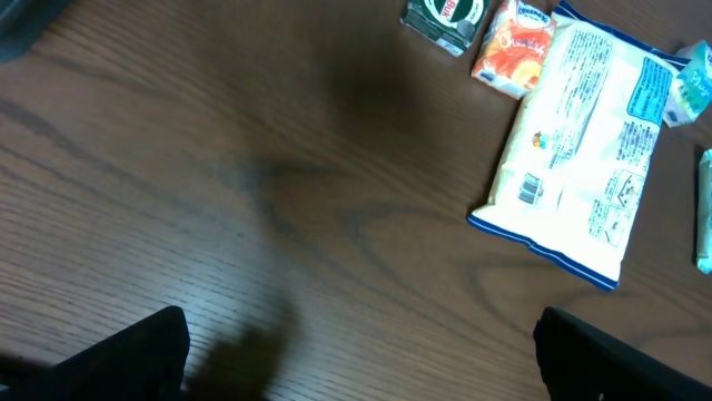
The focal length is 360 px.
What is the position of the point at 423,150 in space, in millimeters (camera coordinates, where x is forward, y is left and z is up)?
(307, -55, 43)

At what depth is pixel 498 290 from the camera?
12.52 inches

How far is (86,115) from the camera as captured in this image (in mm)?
246

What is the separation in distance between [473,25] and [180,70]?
0.232 metres

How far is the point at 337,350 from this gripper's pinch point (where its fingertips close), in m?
0.202

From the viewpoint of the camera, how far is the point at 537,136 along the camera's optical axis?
30.0cm

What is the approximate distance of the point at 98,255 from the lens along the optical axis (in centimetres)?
24.2

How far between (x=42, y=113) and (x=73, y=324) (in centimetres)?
14.3

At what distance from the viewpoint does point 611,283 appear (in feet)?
1.008

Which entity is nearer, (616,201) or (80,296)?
(80,296)

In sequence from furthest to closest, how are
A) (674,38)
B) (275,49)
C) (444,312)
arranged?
(674,38)
(444,312)
(275,49)

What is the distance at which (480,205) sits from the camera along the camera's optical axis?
31.8cm

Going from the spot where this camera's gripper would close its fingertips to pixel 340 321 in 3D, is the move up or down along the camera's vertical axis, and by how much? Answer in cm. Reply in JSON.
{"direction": "down", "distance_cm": 5.9}

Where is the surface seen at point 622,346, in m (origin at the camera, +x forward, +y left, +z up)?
(0.071, -0.053, -0.029)

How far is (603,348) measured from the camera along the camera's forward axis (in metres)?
0.070

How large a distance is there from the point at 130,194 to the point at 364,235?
17.1 cm

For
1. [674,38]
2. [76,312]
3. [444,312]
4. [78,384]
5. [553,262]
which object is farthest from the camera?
[674,38]

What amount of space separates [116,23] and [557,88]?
34.7 centimetres

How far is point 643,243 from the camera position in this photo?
0.364 m

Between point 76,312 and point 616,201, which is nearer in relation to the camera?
point 76,312

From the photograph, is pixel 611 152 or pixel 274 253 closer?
pixel 274 253

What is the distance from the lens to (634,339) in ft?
1.156

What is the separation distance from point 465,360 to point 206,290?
0.218m

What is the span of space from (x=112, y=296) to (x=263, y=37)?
0.216 m

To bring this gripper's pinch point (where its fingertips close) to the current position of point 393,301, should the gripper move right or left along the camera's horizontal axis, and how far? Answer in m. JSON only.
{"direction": "right", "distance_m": 0.029}

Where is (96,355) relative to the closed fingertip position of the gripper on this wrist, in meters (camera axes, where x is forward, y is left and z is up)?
(-0.026, 0.050, 0.004)

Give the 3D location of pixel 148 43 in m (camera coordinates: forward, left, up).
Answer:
(0.258, 0.151, 0.114)
